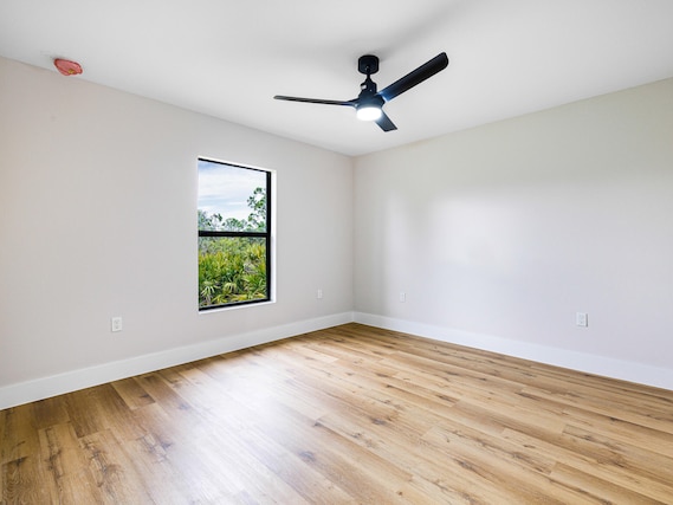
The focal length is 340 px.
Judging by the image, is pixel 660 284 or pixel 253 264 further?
pixel 253 264

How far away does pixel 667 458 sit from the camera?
1.72m

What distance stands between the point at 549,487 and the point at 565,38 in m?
2.51

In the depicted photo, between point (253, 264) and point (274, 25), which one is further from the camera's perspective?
point (253, 264)

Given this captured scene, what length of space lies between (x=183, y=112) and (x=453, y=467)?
11.5ft

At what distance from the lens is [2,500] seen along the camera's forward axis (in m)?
1.56

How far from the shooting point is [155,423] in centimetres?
219

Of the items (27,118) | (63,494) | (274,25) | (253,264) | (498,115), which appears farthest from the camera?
(253,264)

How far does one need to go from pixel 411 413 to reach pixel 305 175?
304 cm

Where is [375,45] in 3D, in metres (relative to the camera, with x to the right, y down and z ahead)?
(0.25, -1.33, 2.16)

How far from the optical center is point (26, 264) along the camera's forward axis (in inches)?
98.8

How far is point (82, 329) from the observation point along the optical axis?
2.73 m

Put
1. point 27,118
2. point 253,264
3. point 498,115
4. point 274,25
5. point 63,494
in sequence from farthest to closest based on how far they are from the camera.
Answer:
point 253,264, point 498,115, point 27,118, point 274,25, point 63,494

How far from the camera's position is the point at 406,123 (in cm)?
353

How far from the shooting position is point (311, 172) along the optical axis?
4380 millimetres

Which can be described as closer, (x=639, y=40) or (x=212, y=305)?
(x=639, y=40)

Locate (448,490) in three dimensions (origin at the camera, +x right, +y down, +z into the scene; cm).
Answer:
(52, 110, 155)

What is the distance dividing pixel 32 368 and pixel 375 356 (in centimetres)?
272

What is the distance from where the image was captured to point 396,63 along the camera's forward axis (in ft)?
7.76

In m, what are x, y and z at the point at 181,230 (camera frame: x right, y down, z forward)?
(-1.45, -0.21, 3.25)

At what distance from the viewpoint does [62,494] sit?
1592mm

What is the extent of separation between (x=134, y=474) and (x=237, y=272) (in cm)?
228

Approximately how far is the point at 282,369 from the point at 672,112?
378 cm
